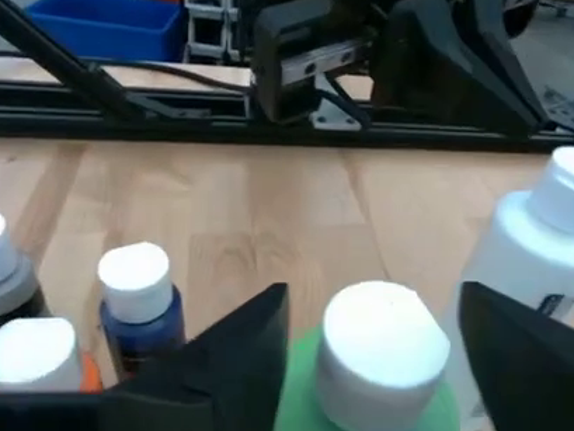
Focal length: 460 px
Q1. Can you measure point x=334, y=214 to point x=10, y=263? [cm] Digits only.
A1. 23.8

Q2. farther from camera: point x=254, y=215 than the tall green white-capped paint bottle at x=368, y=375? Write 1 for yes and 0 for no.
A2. 1

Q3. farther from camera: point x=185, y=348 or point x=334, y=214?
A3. point x=334, y=214

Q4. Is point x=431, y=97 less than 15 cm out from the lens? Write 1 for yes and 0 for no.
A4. 0

